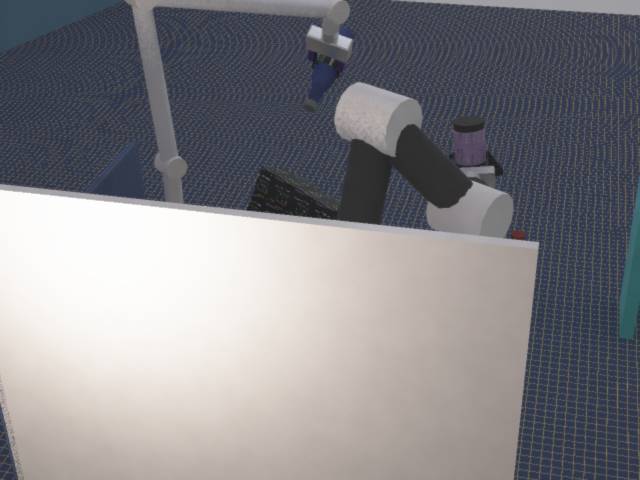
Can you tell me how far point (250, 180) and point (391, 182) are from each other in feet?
2.041

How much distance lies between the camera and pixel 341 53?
2.433 m

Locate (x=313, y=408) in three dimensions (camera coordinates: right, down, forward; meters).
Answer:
(-0.011, 0.292, 1.799)

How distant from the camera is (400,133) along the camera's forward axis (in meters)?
1.843

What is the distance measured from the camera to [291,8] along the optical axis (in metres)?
2.263

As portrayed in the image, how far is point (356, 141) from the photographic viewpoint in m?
1.869

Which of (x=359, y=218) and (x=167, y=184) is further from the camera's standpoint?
(x=167, y=184)

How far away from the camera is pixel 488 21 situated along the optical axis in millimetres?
6275

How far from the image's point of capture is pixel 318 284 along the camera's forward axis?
65.37 inches

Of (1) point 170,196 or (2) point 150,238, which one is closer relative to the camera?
(2) point 150,238

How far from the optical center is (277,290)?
5.533 ft

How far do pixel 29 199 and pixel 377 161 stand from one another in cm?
60.7

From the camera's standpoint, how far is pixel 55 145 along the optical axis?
4.924m

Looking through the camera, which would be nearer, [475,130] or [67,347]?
[67,347]

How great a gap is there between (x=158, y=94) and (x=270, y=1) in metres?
0.316

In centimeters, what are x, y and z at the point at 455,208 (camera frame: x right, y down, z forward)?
(24.2, -5.6, 185.6)

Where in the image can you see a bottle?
[469,141]

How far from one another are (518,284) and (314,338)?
357 mm
